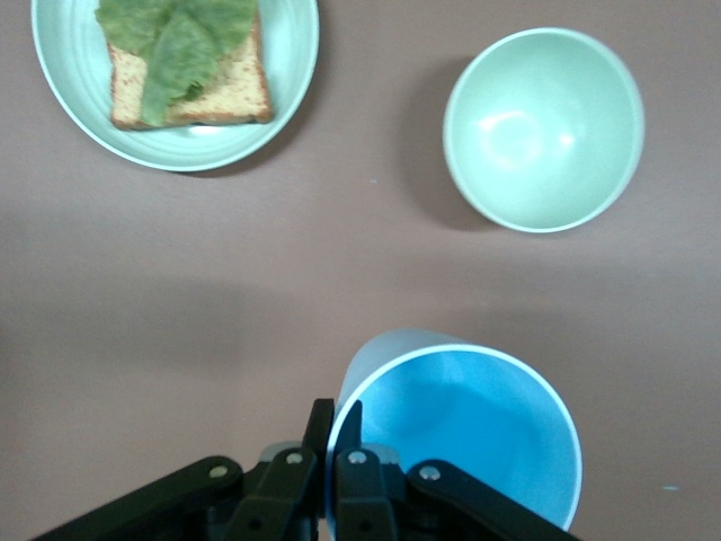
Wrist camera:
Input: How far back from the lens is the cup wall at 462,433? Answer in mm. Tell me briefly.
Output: Seen from the camera, the cup wall at 462,433 lies at a depth of 195 mm.
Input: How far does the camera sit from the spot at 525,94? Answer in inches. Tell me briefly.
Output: The camera is separated from the spot at 525,94 by 13.0 in.
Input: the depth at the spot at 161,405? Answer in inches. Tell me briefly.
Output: The distance between the lens and the spot at 161,405 is 14.3 in.
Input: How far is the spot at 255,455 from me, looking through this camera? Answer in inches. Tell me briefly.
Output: Measured from the camera, the spot at 255,455 is 14.7 in away.
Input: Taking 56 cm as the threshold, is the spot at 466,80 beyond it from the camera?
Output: no
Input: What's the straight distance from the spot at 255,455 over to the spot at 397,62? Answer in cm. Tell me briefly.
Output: The spot at 255,455 and the spot at 397,62 are 34.4 cm apart.
